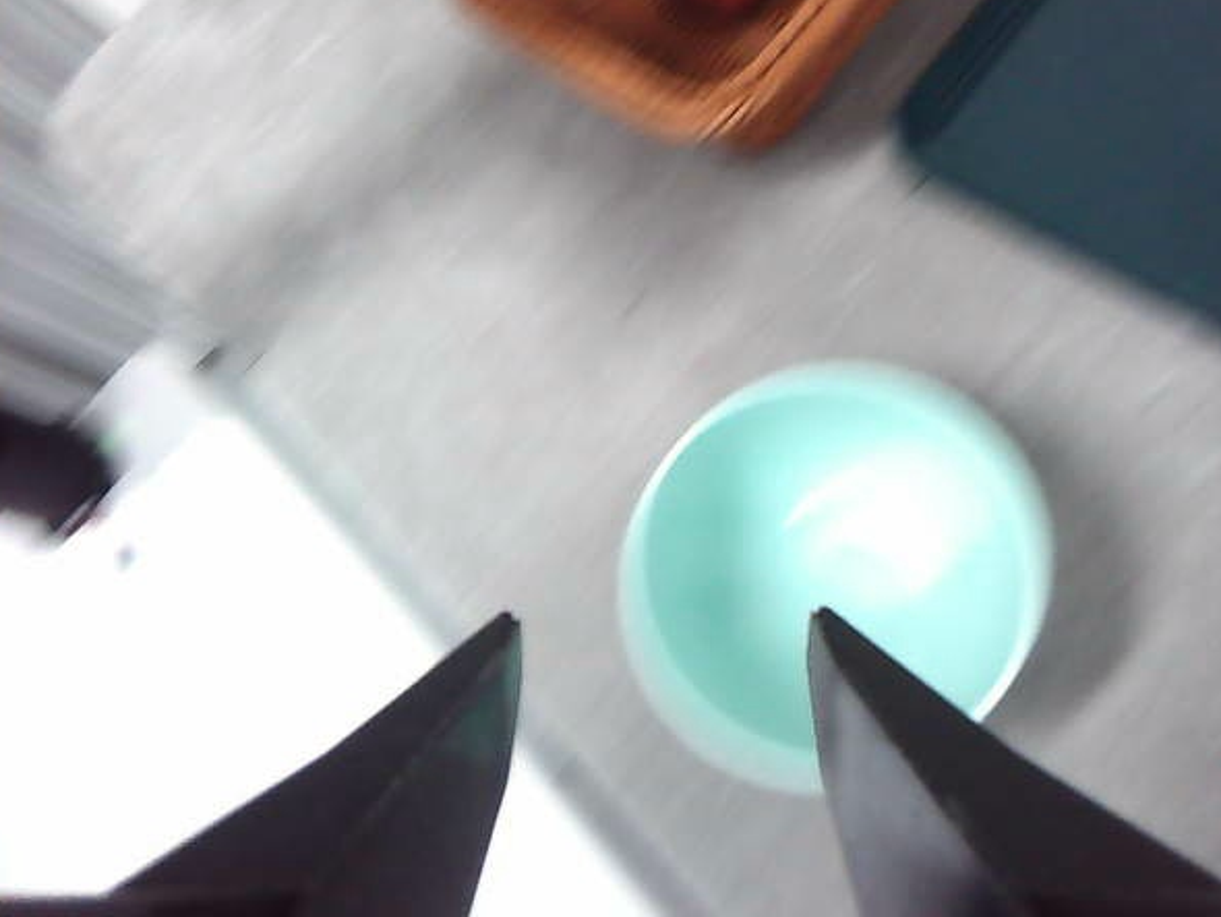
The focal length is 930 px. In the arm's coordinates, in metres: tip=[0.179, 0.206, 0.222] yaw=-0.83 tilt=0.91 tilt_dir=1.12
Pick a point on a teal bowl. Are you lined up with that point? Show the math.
Teal bowl: pixel (857, 491)
Going straight down, the gripper lands at: (939, 776)
Error right in the picture ≈ -0.016 m
Error up in the picture ≈ 0.094 m
Picture right, in the arm's axes = (cos(yaw), sin(yaw)) = (cos(-0.83), sin(-0.83)) = (0.675, -0.738)
Picture up, in the arm's axes = (-sin(yaw), cos(yaw)) = (0.738, 0.675)
Move = error right · picture right + error up · picture up = -0.016 · (0.675, -0.738) + 0.094 · (0.738, 0.675) = (0.059, 0.075) m
Target = tip + move = (0.179, 0.206) + (0.059, 0.075) = (0.238, 0.281) m
Length of the move = √(0.059² + 0.075²) = 0.095 m
Lined up (within 0.02 m)? 0.095 ≥ 0.02, so no
